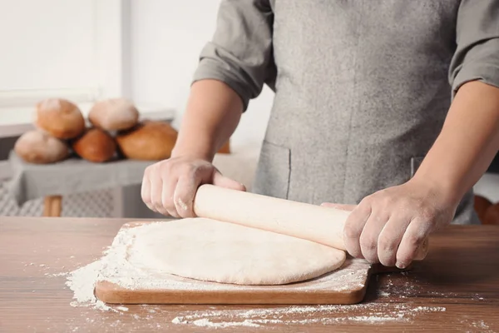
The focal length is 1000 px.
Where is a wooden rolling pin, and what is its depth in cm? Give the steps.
Location: (277, 215)
Edges: (195, 198), (427, 248)
Apparent span = sqrt((427 - 195)^2 + (248 - 198)^2) = 237 px
Real span: about 33.6 cm
Depth = focal length * real span / apparent span = 1000 * 33.6 / 237 = 141.8 cm
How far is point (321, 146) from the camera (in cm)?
176.5
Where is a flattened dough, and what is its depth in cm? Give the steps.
Location: (229, 254)
Edges: (131, 244), (343, 262)
Apparent span = sqrt((343 - 131)^2 + (262 - 244)^2) = 213 px
Real span: about 28.8 cm
Depth = focal length * real span / apparent span = 1000 * 28.8 / 213 = 135.2 cm
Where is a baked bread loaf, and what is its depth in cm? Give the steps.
Location: (148, 141)
Edges: (118, 145), (176, 136)
Apparent span = sqrt((176 - 118)^2 + (145 - 136)^2) = 59 px
Real span: about 15.9 cm
Depth = focal length * real span / apparent span = 1000 * 15.9 / 59 = 269.5 cm
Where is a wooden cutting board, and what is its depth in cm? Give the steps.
Location: (219, 292)
Edges: (95, 290), (392, 270)
Apparent span = sqrt((392 - 95)^2 + (290 - 270)^2) = 298 px
Real span: about 37.4 cm
Depth = focal length * real span / apparent span = 1000 * 37.4 / 298 = 125.5 cm
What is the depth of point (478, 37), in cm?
159.1
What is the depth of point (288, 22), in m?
1.785
